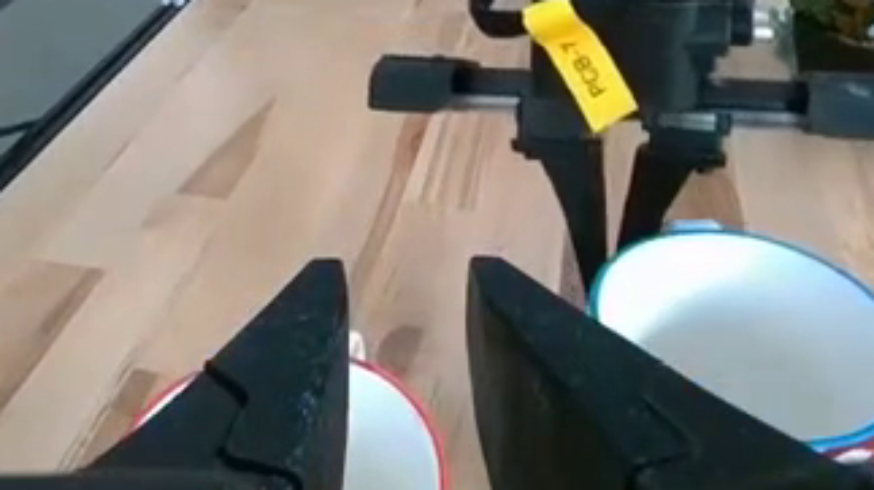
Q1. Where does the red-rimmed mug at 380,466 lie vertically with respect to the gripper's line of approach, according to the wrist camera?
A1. 9.6 centimetres down

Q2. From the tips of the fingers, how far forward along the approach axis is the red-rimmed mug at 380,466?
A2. around 8.2 centimetres

